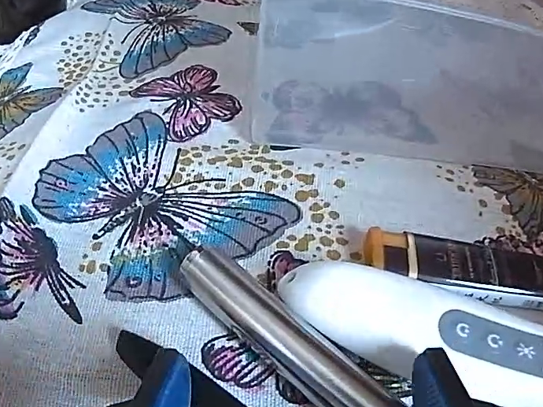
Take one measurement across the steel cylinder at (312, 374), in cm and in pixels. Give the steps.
True size ≈ 1.5 cm
Edge pixels: (300, 389), (335, 348)
Size in the image = √((335 - 300)² + (389 - 348)²) = 54 px
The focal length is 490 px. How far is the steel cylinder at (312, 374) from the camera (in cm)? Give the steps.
Depth = focal length × true size / size in the image = 490 × 1.5 / 54 = 13.6 cm
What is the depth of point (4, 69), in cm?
21.4
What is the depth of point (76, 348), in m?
0.125
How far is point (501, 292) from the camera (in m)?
0.154
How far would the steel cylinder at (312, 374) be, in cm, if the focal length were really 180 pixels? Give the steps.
Depth = focal length × true size / size in the image = 180 × 1.5 / 54 = 5.0 cm
